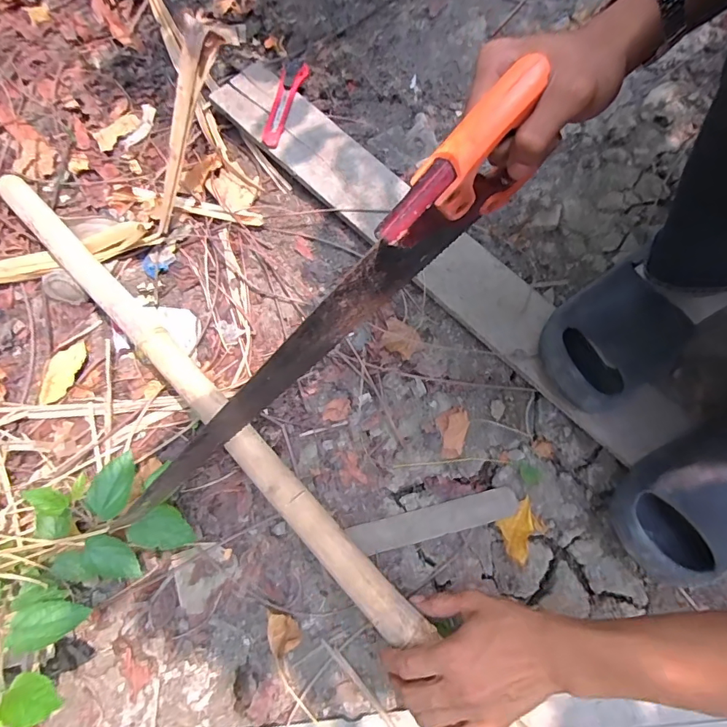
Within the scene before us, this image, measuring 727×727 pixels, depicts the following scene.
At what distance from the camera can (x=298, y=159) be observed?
0.600m

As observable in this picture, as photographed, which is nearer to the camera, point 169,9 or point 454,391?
point 454,391

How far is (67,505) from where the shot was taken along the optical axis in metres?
0.437

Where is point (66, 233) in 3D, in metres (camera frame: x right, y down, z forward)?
(-0.385, -0.169, 0.586)

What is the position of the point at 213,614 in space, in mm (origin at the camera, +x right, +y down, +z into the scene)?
(-162, 273, 492)

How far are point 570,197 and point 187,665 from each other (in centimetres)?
71.6

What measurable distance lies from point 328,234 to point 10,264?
0.416m

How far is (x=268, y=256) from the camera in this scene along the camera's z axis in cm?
60.4

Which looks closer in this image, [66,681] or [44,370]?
[66,681]

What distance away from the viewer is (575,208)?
1.951 feet

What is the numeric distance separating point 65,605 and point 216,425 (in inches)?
8.62

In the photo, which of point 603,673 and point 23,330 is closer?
point 603,673

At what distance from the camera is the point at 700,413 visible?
0.518 metres

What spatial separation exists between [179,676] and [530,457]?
44.7cm

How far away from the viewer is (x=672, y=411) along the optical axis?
51.4 cm

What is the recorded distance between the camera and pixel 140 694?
462 millimetres

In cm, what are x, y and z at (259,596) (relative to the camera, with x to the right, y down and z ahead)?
(-11.5, 25.7, 50.0)

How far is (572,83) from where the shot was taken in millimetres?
277

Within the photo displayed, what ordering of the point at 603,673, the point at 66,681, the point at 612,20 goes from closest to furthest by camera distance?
the point at 612,20 < the point at 603,673 < the point at 66,681

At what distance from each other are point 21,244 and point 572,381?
0.721m

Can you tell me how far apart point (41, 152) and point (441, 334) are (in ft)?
2.048

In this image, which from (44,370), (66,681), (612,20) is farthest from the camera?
(44,370)

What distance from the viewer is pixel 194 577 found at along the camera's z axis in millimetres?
502
